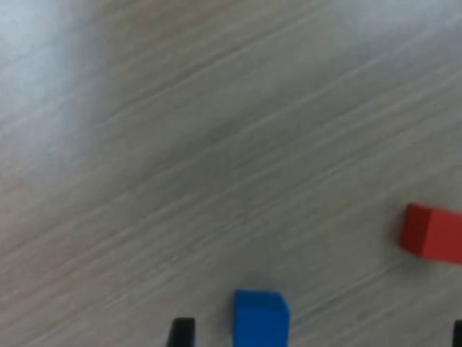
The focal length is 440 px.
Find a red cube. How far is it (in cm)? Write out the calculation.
Pixel: (432, 233)
Edges: (429, 259), (439, 208)
Apparent size = √((439 − 429)² + (259 − 208)²) = 52 px
True size ≈ 2.5 cm
Distance = focal length × true size ÷ apparent size = 440 × 2.5 ÷ 52 = 21.2 cm
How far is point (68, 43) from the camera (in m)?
0.224
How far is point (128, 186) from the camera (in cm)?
23.1
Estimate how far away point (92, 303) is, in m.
0.234
